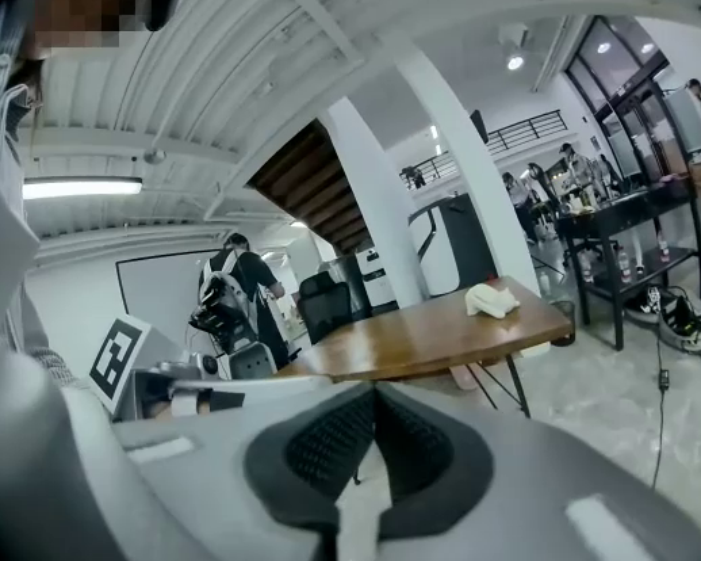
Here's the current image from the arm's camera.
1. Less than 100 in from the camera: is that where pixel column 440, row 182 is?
Nope
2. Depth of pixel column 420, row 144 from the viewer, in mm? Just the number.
5916
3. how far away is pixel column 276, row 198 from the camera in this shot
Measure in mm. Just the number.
2840
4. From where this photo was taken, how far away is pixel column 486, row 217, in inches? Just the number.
42.5
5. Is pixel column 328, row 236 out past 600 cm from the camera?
Nope
